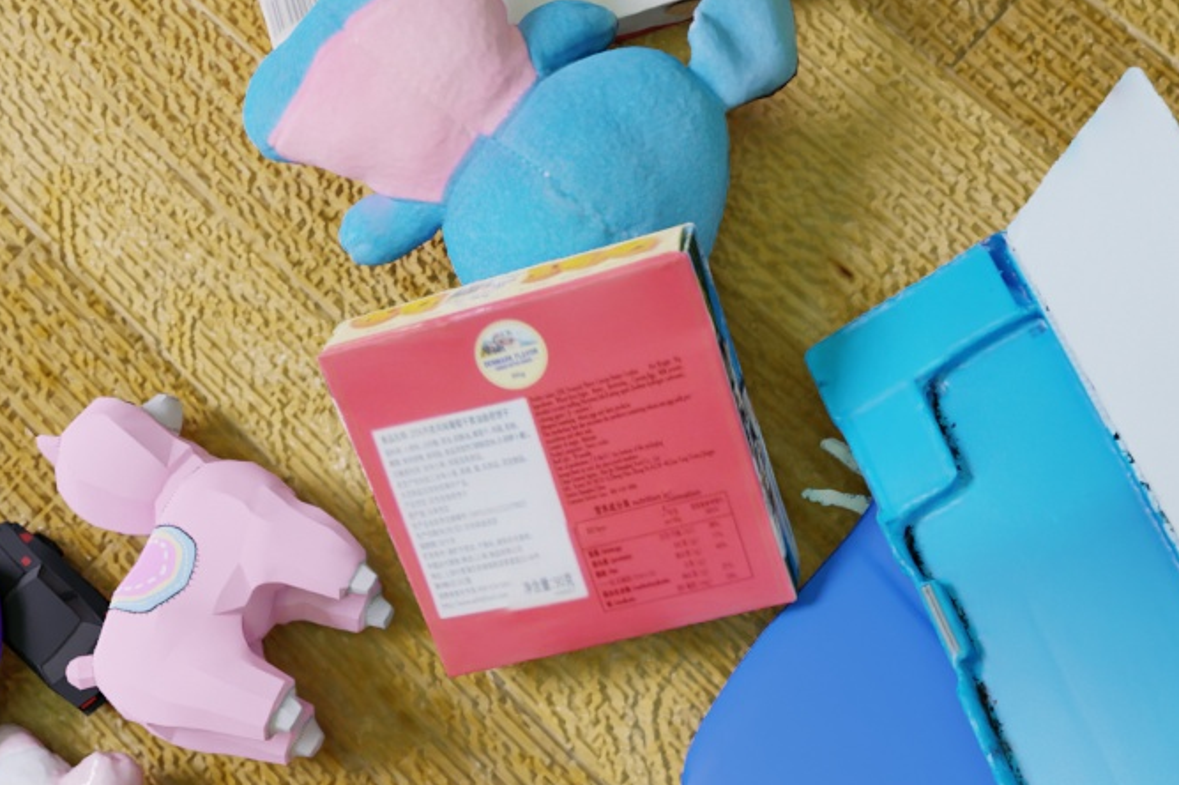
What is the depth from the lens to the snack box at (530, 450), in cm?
60.8
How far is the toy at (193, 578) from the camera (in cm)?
64.8
